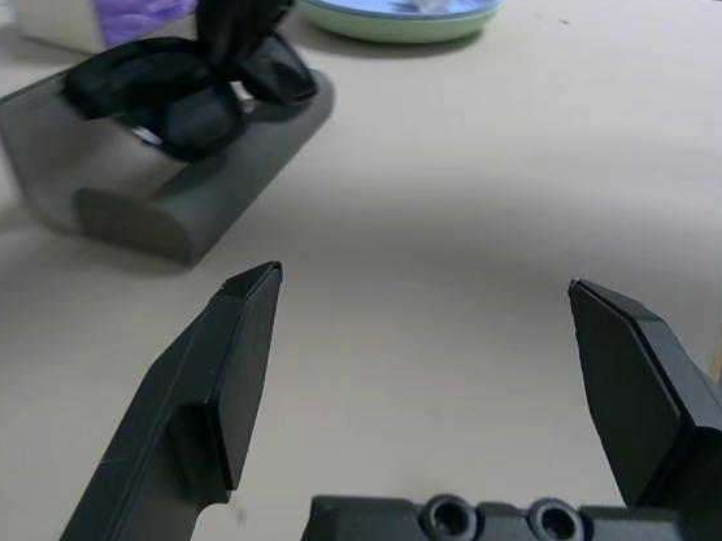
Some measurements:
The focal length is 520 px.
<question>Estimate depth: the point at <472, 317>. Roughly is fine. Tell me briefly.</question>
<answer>That's 20 centimeters.</answer>
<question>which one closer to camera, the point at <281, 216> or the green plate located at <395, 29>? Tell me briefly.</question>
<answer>That's the point at <281, 216>.</answer>
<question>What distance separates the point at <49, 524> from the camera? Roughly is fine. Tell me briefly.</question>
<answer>Maybe 15 centimeters.</answer>
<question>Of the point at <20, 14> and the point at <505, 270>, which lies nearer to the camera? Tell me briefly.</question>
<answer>Closer: the point at <505, 270></answer>
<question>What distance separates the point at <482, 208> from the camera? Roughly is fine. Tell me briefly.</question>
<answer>Roughly 26 centimeters.</answer>
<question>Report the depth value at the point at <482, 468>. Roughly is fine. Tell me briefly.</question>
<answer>The depth is 16 centimeters.</answer>
